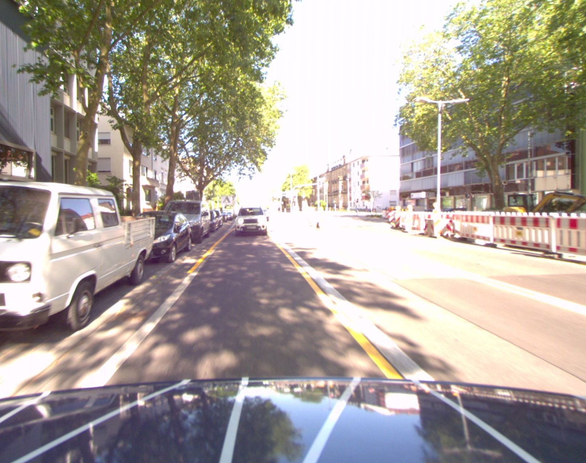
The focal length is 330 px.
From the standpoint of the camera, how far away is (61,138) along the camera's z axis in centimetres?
2140

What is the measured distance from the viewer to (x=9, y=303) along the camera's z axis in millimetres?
2889

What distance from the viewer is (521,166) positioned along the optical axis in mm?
42002

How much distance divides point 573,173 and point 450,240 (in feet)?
91.1

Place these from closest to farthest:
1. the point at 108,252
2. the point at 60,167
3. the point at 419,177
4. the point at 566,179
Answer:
1. the point at 108,252
2. the point at 60,167
3. the point at 566,179
4. the point at 419,177

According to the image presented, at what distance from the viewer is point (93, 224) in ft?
14.2

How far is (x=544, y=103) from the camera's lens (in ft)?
83.1

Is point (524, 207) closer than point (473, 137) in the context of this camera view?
Yes

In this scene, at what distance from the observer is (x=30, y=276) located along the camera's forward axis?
2.97 metres

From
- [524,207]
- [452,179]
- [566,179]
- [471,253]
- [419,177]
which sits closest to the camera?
[471,253]

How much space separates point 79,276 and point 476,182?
167ft

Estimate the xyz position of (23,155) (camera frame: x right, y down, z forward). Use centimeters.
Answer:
(-1526, -422, 1630)

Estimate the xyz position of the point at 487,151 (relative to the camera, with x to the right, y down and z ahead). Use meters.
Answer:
(16.70, -7.23, 31.93)

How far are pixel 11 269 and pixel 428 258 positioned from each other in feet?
32.2

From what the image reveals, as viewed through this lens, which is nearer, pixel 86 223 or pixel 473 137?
pixel 86 223

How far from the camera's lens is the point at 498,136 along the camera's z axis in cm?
3394

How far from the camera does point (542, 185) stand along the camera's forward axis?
37.7 meters

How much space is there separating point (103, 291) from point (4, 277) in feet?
6.15

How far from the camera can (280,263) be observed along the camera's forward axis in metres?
9.63

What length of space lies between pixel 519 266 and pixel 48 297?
387 inches

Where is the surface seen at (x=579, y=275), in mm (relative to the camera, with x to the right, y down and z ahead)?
(5950, 890, 8135)

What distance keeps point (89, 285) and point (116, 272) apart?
0.94 m

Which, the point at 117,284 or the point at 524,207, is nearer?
the point at 117,284
